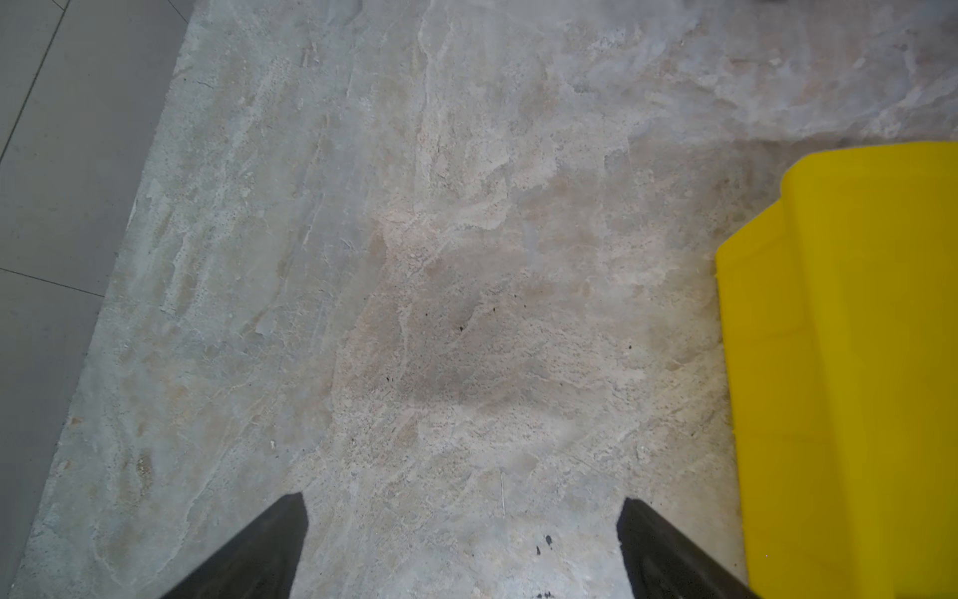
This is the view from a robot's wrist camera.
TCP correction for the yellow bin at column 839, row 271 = Right 15.5 cm and up 3.7 cm
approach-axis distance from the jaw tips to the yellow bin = 6.9 cm
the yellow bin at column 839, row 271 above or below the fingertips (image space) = Above
